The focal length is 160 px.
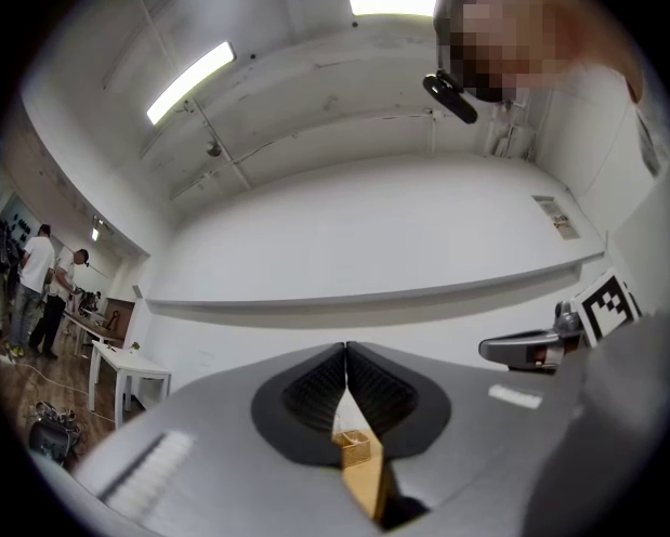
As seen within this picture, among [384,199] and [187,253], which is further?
[187,253]

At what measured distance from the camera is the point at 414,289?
0.805 meters

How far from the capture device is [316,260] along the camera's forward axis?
1052 millimetres

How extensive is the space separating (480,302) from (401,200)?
35.76 inches

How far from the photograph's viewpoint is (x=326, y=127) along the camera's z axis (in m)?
1.298

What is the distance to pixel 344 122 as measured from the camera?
4.248 ft

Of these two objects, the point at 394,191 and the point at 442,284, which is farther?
the point at 394,191

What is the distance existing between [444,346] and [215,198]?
3099 mm

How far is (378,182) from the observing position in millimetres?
1336

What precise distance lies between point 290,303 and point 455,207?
136.7 centimetres

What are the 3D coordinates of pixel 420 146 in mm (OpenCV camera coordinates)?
(940, -1349, 1414)

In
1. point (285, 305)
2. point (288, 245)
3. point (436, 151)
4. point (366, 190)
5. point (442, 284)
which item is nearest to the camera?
point (442, 284)

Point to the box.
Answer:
(354, 448)

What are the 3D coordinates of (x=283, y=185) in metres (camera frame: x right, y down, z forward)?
(-0.609, -0.963, 1.729)

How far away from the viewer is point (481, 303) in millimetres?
787

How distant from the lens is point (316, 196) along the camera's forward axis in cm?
143.5

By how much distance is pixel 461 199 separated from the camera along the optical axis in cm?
102.4

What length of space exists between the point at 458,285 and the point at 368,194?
0.968 meters
